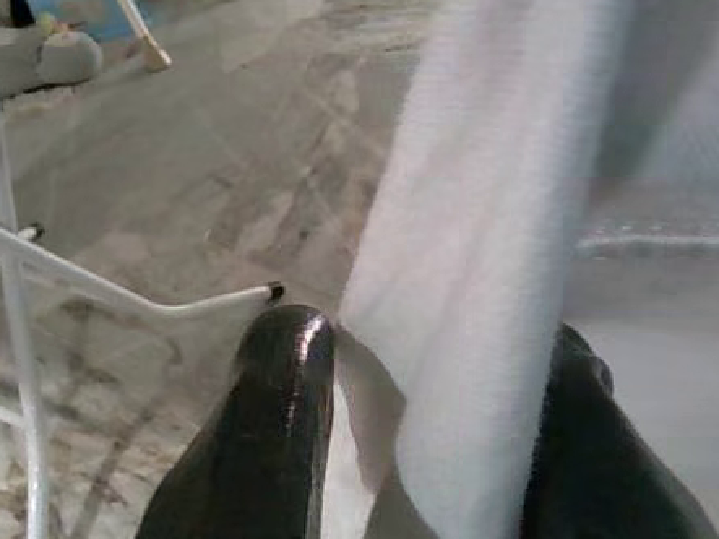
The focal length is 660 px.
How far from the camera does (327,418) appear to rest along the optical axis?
68 mm

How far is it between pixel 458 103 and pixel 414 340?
0.099 ft

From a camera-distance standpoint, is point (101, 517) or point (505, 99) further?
point (101, 517)

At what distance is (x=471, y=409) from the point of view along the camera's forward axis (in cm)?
6.3

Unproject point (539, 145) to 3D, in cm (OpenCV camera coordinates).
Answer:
(1.9, -1.3, 7.0)

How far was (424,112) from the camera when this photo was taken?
0.297 ft

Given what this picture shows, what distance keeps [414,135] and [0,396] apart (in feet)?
3.687

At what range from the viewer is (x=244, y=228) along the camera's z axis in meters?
1.247

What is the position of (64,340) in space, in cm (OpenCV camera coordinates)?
(-49.5, 11.8, 110.3)

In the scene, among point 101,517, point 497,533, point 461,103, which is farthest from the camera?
point 101,517

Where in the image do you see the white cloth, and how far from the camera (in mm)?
(486, 325), 65 mm

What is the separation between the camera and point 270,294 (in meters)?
1.096

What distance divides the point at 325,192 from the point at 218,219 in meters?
0.213

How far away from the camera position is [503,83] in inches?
3.03

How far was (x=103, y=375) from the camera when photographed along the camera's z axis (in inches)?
41.03

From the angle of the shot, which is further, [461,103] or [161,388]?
[161,388]

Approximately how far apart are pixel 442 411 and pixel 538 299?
0.048ft

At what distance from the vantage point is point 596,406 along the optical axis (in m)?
0.062
